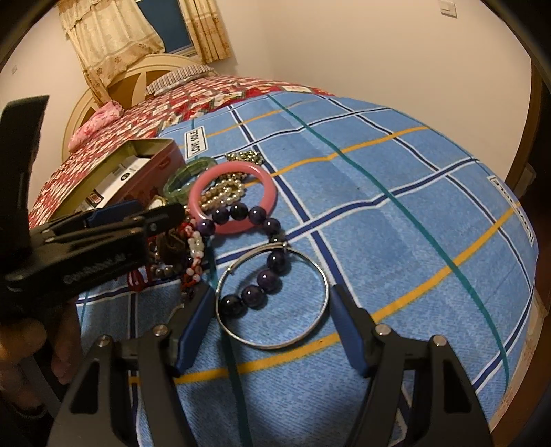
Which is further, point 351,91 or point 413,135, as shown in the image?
point 351,91

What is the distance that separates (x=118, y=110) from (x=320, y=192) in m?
2.04

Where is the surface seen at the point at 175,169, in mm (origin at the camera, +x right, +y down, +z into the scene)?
(-113, -80, 230)

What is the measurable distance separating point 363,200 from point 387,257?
55 mm

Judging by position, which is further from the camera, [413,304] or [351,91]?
[351,91]

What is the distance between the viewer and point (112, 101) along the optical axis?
4.262ft

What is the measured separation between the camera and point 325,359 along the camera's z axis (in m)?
0.10

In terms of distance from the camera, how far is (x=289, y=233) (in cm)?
15.6

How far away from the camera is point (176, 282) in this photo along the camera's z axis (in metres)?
0.15

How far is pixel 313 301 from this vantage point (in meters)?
0.12

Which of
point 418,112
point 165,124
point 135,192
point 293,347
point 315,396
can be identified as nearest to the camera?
point 315,396

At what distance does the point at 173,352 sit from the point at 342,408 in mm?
86

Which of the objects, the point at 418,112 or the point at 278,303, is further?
the point at 418,112

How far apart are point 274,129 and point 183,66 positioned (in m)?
2.11

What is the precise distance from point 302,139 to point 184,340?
0.790 ft

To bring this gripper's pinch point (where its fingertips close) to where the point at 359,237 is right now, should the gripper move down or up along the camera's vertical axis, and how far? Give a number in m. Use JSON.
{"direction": "up", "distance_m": 0.035}

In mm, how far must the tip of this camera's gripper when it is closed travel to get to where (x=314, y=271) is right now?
31

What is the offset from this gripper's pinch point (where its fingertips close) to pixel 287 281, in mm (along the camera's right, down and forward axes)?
(11, -7, 4)

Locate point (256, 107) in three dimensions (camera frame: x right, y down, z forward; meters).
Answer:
(-0.022, -0.225, 0.324)

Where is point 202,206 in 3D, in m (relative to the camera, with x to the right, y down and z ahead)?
(-0.060, -0.026, 0.183)

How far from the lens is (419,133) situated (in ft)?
0.63

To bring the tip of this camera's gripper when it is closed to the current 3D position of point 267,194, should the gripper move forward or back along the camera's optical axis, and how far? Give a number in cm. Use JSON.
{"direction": "forward", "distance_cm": 5.1}

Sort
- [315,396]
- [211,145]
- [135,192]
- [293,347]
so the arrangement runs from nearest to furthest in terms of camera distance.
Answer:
[315,396] < [293,347] < [135,192] < [211,145]

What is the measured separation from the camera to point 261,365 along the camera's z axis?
102 millimetres

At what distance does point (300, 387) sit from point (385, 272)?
8.6 cm

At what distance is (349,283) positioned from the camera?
0.12 m

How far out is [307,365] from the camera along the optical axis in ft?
0.32
